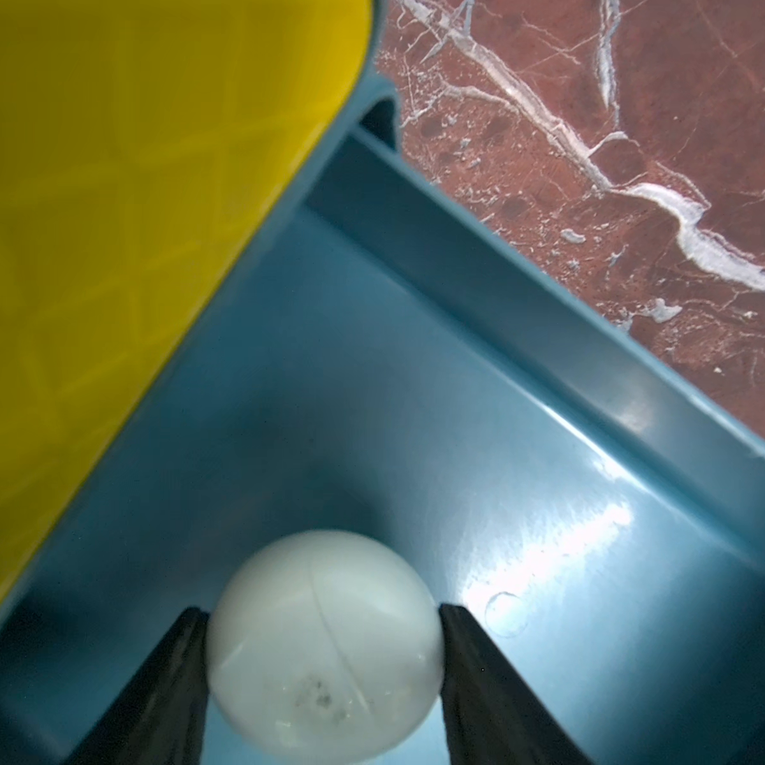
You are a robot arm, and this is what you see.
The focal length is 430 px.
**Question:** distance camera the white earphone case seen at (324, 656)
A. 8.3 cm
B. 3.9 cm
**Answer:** A

